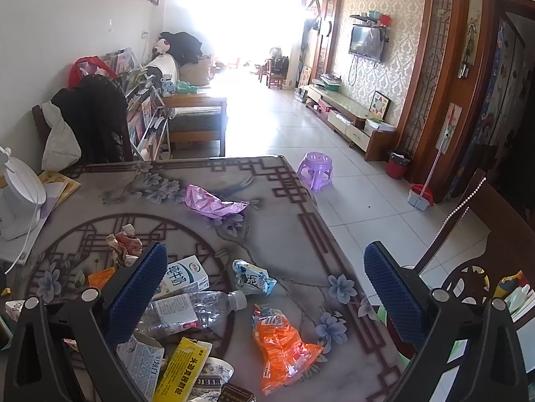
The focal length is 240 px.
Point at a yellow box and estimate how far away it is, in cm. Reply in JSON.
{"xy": [182, 371], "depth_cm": 21.2}
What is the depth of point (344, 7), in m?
3.062
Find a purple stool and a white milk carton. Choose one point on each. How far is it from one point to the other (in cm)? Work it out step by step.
Purple stool: at (315, 168), depth ≈ 192.0 cm
White milk carton: at (186, 274), depth ≈ 35.3 cm
Difference across the image ≈ 57.2 cm
Depth difference = 192.0 - 35.3 = 156.7 cm
Total distance = sqrt(difference across the image^2 + depth difference^2) = sqrt(57.2^2 + 156.7^2) = 166.8 cm
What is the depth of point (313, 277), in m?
0.420
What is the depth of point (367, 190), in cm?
203.7
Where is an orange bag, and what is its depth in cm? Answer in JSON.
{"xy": [282, 345], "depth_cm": 25.9}
